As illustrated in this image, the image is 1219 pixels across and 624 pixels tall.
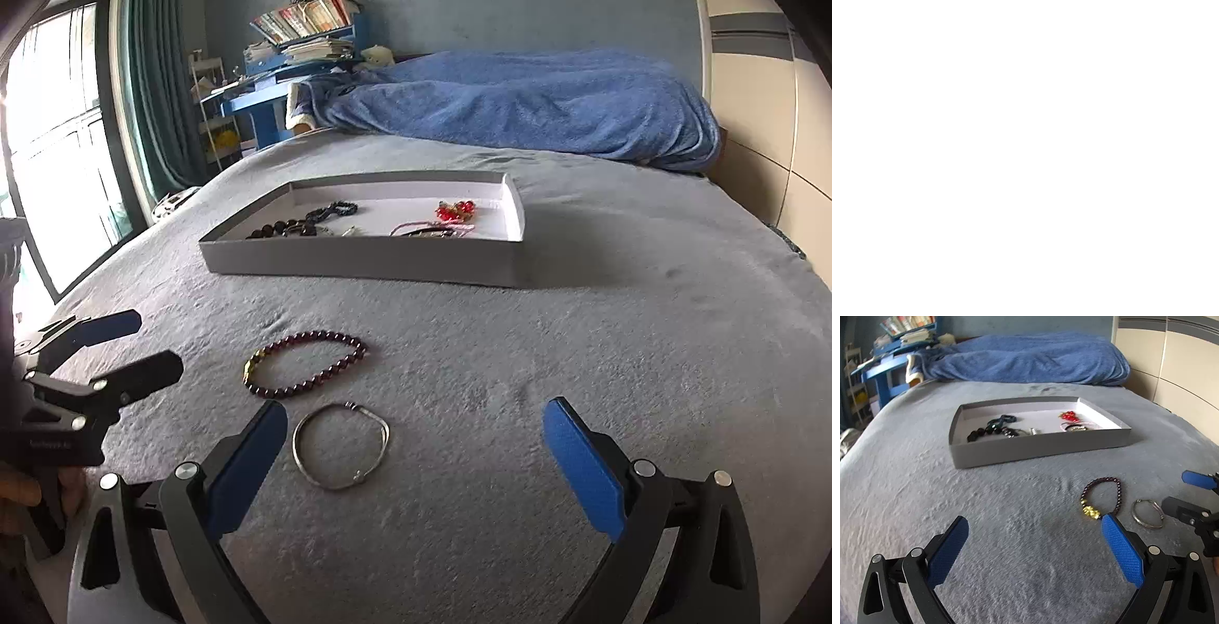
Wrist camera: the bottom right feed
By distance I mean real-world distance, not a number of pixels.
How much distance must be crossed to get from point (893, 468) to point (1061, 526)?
10.10 inches

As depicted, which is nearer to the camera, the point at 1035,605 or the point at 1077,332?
the point at 1035,605

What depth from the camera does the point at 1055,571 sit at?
0.111 meters

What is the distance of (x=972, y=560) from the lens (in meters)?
0.115

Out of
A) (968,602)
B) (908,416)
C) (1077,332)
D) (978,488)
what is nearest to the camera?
(968,602)

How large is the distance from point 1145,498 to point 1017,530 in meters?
0.160

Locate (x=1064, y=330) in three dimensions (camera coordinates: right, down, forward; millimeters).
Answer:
(344, -1479, 1261)

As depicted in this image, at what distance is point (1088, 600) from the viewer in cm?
8.9

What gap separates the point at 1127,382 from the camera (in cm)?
139.2

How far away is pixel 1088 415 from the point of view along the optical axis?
365 mm

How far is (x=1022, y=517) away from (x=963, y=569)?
7.3 cm

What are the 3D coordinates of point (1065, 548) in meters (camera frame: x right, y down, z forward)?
(0.030, 0.066, 0.128)

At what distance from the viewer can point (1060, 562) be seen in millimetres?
117

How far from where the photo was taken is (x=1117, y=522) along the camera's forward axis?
9.1cm

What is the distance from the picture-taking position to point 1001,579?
10.5 cm

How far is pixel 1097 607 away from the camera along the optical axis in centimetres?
8.4

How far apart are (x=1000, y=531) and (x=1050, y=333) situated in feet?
4.544

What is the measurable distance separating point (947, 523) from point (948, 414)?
324mm

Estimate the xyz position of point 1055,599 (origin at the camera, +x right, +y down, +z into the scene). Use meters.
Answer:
(0.018, 0.094, 0.093)

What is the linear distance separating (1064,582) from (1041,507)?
0.078 m

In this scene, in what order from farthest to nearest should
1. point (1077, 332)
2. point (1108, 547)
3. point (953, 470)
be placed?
point (1077, 332)
point (953, 470)
point (1108, 547)

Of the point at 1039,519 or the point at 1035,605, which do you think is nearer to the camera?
the point at 1035,605

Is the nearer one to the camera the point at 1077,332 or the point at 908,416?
the point at 908,416
